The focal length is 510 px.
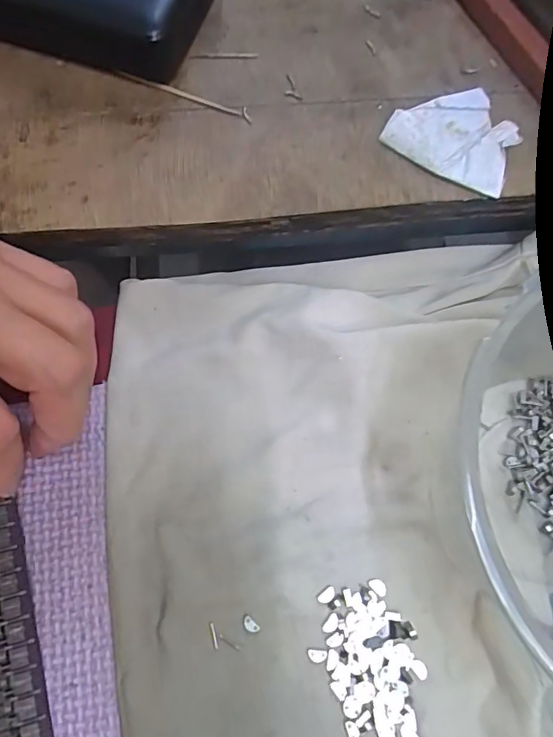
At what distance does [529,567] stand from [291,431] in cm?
11.0

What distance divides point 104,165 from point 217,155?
46mm

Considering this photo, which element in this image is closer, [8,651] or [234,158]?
[8,651]

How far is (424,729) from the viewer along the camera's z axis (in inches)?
6.95

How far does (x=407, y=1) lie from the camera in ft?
0.780

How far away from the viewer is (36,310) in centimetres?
16.6

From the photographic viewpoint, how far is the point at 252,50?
0.743ft

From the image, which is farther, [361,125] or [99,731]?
[361,125]

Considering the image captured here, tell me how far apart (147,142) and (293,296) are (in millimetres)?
88

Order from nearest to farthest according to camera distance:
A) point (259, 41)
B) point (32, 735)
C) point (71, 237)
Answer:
1. point (32, 735)
2. point (71, 237)
3. point (259, 41)

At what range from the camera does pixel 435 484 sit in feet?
0.670

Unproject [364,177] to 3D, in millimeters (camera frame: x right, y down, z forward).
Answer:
(36, -78, 210)

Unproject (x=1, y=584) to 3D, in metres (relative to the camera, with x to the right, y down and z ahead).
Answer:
(-0.095, 0.075, 0.177)

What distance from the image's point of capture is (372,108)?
0.724 feet

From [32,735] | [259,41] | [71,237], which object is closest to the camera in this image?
[32,735]

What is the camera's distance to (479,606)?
0.197 m

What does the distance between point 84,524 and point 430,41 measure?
252mm

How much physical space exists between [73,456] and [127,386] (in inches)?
1.35

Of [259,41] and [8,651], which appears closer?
[8,651]

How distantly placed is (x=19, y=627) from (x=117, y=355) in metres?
0.104

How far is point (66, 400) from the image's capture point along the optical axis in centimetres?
16.2

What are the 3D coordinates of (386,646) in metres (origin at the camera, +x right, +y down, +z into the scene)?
(0.040, 0.100, 0.184)

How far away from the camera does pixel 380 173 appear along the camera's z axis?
0.693ft
